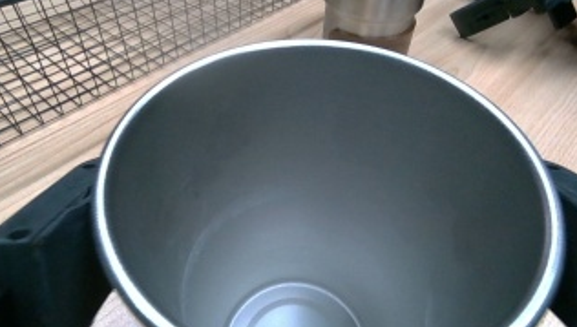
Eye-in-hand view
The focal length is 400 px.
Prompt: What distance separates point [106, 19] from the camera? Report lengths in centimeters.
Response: 33.7 cm

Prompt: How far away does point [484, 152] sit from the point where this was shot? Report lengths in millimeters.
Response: 86 mm

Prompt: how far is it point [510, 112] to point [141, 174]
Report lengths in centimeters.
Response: 26.3 cm

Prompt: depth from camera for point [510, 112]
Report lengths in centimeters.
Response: 27.0 cm

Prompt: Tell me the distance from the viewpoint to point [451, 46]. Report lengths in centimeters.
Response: 32.8 cm

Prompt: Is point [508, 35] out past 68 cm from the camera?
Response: nope

